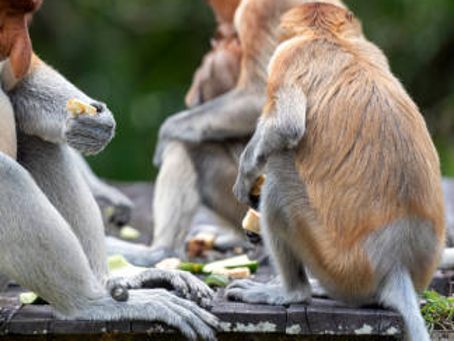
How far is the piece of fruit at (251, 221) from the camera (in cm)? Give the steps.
Endpoints: (251, 208), (251, 233)
Real span ≈ 10.9 cm
Apparent span = 233 - 208 = 25 px
Focal length ≈ 2290 px
Depth = focal length · real span / apparent span = 2290 · 10.9 / 25 = 998.4 cm
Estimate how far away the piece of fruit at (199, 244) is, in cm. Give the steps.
Endpoints: (186, 245), (214, 245)
Real span ≈ 14.2 cm
Apparent span = 214 - 186 = 28 px
Depth = focal length · real span / apparent span = 2290 · 14.2 / 28 = 1161.4 cm
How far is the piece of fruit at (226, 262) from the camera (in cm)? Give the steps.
Endpoints: (202, 270), (257, 261)
Real span ≈ 25.9 cm
Apparent span = √((257 - 202)² + (270 - 261)²) = 56 px
Depth = focal length · real span / apparent span = 2290 · 25.9 / 56 = 1059.1 cm
